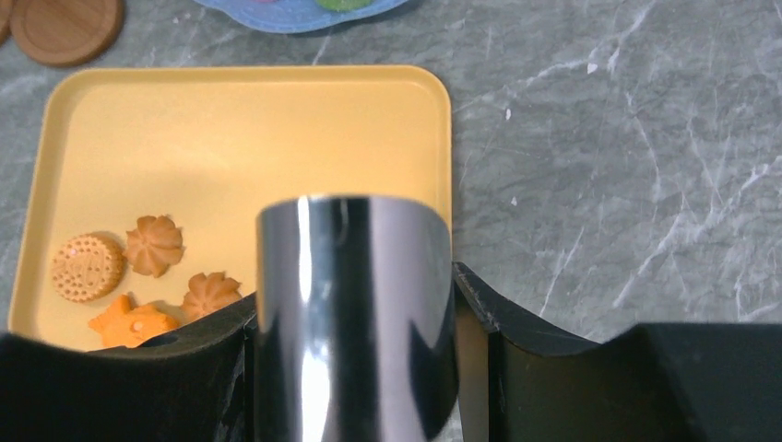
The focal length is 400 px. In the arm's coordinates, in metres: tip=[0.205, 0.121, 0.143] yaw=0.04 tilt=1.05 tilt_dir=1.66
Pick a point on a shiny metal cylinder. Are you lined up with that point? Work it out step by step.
Shiny metal cylinder: at (357, 382)
Where the gripper would land if it went straight down: (382, 269)
Gap right in the image ≈ 0.002 m
Gap up in the image ≈ -0.028 m
Image right, in the arm's axes = (cos(yaw), sin(yaw)) = (cos(0.04), sin(0.04)) = (0.999, 0.040)
Image up, in the arm's axes = (-sin(yaw), cos(yaw)) = (-0.040, 0.999)
Move = gap right × image right + gap up × image up = 0.002 × (0.999, 0.040) + (-0.028) × (-0.040, 0.999) = (0.003, -0.028) m
Goal = tip + move = (0.205, 0.121) + (0.003, -0.028) = (0.208, 0.093) m
Length of the move = √(0.003² + (-0.028)²) = 0.028 m
Lined up (within 0.02 m)? 0.028 ≥ 0.02, so no
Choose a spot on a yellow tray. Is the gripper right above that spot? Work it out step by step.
Yellow tray: at (194, 145)
Where the gripper would land if it went straight down: (382, 269)
Gap right in the image ≈ -0.162 m
Gap up in the image ≈ 0.102 m
Image right, in the arm's axes = (cos(yaw), sin(yaw)) = (cos(0.04), sin(0.04)) = (0.999, 0.040)
Image up, in the arm's axes = (-sin(yaw), cos(yaw)) = (-0.040, 0.999)
Move = gap right × image right + gap up × image up = -0.162 × (0.999, 0.040) + 0.102 × (-0.040, 0.999) = (-0.166, 0.095) m
Goal = tip + move = (0.205, 0.121) + (-0.166, 0.095) = (0.039, 0.216) m
Length of the move = √((-0.166)² + 0.095²) = 0.191 m
Lined up (within 0.02 m)? 0.191 ≥ 0.02, so no
